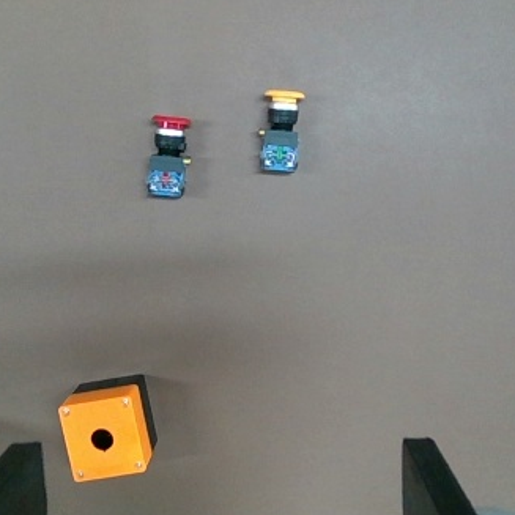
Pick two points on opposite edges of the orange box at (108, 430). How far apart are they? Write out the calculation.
Real size ≈ 9.4 cm
Edges: (99, 382), (117, 476)
Size in the image = √((117 - 99)² + (476 - 382)²) = 96 px
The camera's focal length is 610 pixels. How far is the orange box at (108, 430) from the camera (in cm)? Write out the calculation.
Depth = focal length · real size / size in the image = 610 · 9.4 / 96 = 59.7 cm
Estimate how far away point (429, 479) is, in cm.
12.7
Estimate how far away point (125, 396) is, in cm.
58.2
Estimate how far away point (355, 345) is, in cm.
63.3
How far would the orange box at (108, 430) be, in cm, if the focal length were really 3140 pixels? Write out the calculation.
Depth = focal length · real size / size in the image = 3140 · 9.4 / 96 = 307.5 cm
